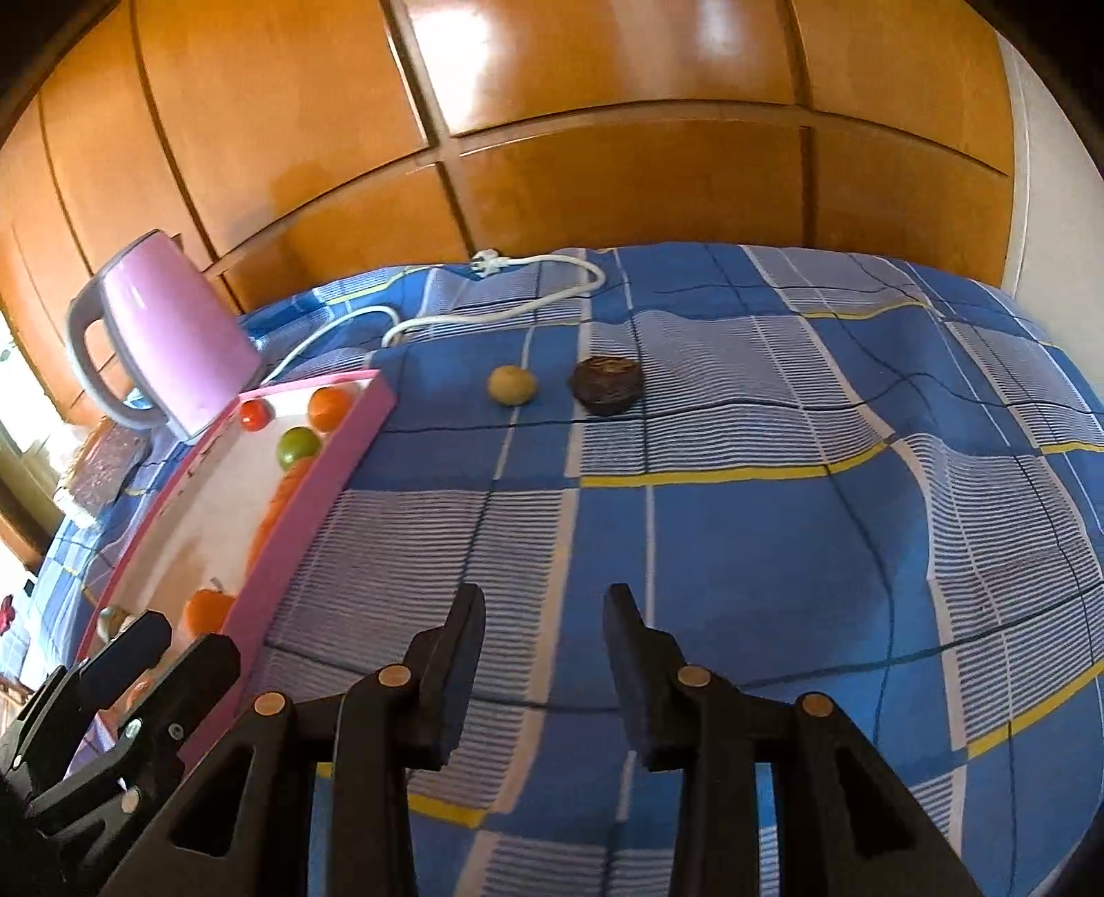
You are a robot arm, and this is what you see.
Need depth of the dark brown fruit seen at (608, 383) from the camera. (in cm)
The camera is 22.9 centimetres from the dark brown fruit seen at (608, 383).

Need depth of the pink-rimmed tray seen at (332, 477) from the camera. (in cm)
The camera is 23.0 centimetres from the pink-rimmed tray seen at (332, 477).

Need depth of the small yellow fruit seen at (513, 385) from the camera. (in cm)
The camera is 25.1 centimetres from the small yellow fruit seen at (513, 385).

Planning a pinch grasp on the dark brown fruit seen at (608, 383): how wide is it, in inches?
Maybe 1.7 inches.

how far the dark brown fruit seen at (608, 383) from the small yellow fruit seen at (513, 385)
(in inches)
Just about 2.3 inches.

